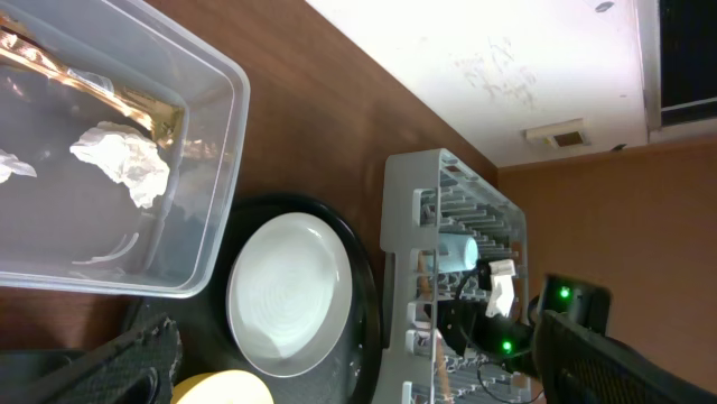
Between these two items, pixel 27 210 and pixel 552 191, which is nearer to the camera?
pixel 27 210

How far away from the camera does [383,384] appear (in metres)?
0.534

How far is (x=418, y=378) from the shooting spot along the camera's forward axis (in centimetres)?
50.8

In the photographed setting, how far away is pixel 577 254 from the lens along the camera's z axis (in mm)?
936

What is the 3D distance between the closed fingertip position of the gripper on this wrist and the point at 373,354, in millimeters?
481

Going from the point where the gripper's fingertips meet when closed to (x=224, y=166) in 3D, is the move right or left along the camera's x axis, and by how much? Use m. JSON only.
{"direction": "left", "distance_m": 0.105}

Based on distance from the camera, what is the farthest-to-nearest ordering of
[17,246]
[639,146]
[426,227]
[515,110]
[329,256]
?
1. [639,146]
2. [515,110]
3. [426,227]
4. [329,256]
5. [17,246]

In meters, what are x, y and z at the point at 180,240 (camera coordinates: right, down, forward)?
(-0.145, 0.031, 0.294)

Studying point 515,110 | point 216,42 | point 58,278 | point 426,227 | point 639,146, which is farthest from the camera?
point 639,146

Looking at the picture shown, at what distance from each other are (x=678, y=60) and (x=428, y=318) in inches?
27.99

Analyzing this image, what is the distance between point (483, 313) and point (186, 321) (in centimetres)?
34.9

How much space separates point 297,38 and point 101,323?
406 millimetres

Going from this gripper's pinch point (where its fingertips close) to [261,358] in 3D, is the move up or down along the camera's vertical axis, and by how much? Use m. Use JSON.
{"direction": "down", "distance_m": 0.137}

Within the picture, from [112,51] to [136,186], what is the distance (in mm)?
108

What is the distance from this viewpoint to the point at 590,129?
2.748ft

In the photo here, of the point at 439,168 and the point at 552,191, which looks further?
the point at 552,191

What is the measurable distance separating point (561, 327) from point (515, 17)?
567mm

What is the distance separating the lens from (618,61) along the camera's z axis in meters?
0.606

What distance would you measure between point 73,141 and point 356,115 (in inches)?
15.46

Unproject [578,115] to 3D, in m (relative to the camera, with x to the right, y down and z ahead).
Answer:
(0.472, -0.189, 0.776)

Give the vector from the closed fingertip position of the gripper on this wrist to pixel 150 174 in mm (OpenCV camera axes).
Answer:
(-177, -58, 213)

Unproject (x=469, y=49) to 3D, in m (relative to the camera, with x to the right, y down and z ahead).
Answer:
(0.184, -0.254, 0.603)

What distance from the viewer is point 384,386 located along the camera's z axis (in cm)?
53.2

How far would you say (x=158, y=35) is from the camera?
0.849ft

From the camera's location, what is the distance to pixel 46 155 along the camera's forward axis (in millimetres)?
269

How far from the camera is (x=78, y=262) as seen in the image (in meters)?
0.282

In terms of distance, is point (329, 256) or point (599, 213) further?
point (599, 213)
